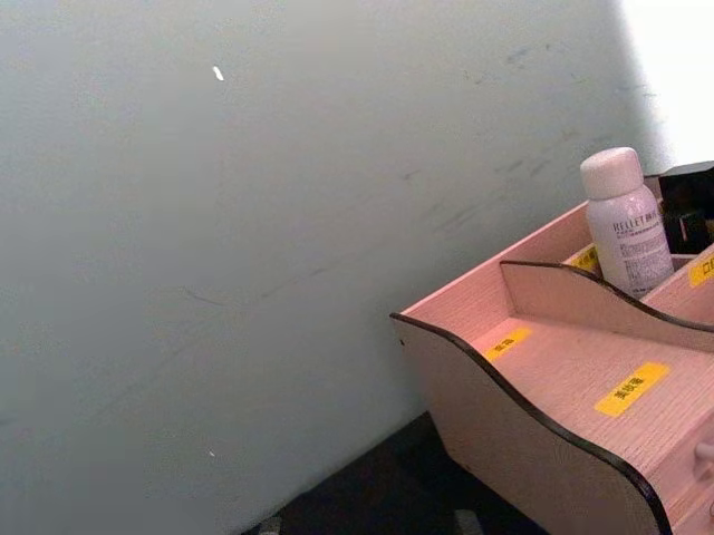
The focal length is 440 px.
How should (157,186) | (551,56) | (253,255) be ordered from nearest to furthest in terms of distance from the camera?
(157,186)
(253,255)
(551,56)

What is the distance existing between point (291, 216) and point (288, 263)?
0.042 m

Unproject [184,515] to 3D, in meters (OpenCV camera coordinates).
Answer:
(-0.166, 0.242, 0.414)

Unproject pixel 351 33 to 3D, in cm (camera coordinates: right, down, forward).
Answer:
(-0.6, -18.5, 35.6)

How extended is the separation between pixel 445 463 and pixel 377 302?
16.1cm

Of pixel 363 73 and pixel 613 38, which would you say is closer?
pixel 363 73

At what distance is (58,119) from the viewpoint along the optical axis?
1.000 ft

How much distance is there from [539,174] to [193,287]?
356 mm

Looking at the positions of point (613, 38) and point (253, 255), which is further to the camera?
point (613, 38)

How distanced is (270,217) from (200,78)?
0.119 meters

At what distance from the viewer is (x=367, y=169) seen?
1.283ft

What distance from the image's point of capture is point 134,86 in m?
0.315

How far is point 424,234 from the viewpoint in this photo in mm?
427

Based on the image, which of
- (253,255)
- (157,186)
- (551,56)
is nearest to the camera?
(157,186)

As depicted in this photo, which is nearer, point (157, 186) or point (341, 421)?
point (157, 186)

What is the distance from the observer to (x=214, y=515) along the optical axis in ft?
1.395

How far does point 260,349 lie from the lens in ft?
1.312

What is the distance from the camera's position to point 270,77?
344 millimetres

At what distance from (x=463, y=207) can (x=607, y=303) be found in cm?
17.0

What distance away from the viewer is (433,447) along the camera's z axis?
42.5 cm

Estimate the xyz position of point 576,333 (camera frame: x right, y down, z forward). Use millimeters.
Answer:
(162, 54, 326)

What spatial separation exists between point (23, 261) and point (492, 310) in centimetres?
36.9

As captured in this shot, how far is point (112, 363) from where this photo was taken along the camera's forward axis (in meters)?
0.359
